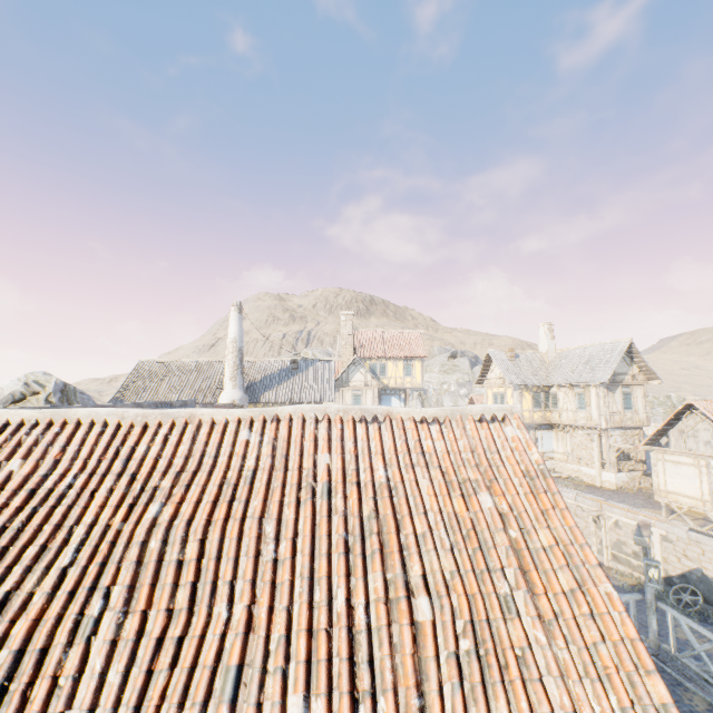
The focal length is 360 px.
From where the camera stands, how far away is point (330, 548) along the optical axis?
391 centimetres

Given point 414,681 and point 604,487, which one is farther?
point 604,487

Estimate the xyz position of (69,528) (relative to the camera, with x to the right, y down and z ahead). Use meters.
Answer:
(-3.16, 1.89, 3.92)

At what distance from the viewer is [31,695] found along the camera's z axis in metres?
2.93

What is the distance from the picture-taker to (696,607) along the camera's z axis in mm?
15445

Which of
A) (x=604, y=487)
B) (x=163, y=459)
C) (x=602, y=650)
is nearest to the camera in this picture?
(x=602, y=650)

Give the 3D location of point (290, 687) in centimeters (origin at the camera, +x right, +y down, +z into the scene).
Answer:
(-57, 283, 304)

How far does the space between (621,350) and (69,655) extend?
29718mm

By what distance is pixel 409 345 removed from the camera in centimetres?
3569

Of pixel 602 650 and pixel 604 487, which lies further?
pixel 604 487

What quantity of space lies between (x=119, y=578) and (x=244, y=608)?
1.35 metres

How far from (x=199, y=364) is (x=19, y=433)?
20998 mm

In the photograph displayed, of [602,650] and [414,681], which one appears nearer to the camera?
[414,681]

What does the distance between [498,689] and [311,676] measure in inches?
63.4

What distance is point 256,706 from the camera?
2916mm

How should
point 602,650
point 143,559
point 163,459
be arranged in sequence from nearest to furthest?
point 602,650, point 143,559, point 163,459

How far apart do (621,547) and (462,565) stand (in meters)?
22.0

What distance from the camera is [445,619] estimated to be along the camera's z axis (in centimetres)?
344

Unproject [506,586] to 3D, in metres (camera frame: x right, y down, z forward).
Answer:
(1.54, 2.37, 3.68)

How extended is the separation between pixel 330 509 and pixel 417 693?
181 cm

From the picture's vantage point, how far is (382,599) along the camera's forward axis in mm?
3525

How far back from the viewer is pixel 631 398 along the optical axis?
24.7 meters

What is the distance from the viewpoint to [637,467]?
80.1ft
